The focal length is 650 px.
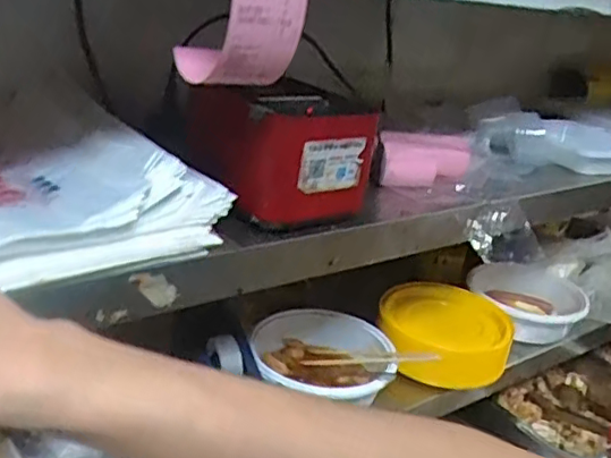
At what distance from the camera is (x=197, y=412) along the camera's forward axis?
28.6 centimetres

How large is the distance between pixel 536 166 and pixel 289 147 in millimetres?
461

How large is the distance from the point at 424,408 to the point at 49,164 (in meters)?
0.518

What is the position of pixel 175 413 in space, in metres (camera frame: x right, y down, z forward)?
(-0.056, 0.080, 0.283)

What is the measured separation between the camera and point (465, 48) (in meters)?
1.026

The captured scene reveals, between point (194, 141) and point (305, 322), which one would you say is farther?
point (305, 322)

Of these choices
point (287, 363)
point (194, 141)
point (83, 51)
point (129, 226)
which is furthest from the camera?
point (287, 363)

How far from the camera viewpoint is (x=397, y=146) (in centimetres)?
71.0

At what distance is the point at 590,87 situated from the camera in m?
1.219

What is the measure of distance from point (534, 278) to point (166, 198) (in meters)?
0.678

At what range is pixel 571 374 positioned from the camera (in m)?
1.051

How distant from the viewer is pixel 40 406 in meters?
0.265

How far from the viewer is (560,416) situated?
963mm

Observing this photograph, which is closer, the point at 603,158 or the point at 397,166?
the point at 397,166

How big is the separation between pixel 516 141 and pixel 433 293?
229 mm

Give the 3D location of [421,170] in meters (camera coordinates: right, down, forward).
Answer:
(0.127, -0.064, 0.716)

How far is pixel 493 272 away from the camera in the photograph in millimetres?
998

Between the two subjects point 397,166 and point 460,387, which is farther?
point 460,387

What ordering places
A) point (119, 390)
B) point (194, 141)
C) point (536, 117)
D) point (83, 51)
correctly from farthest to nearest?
point (536, 117)
point (83, 51)
point (194, 141)
point (119, 390)

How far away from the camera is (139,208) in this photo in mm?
466

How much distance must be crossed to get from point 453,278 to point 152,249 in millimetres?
659

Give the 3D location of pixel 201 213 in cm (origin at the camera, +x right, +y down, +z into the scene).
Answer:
(-8.2, -1.2, 51.2)

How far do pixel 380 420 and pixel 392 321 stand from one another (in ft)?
1.661
